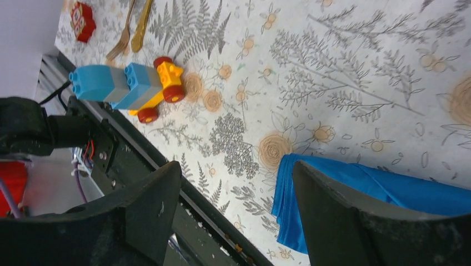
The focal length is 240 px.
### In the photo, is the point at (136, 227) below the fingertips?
Yes.

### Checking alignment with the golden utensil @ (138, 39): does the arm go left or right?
Hmm, left.

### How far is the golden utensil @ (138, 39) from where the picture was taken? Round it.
Somewhere near 38 centimeters.

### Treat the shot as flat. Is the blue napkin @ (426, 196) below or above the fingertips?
The blue napkin @ (426, 196) appears below the fingertips in the shot.

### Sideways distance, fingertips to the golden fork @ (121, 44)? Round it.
Probably 20 centimeters left.

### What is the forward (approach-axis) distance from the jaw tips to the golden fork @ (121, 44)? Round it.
Roughly 30 centimeters ahead of the tips.

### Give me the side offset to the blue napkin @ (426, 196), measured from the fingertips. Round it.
Maybe 14 centimeters right.

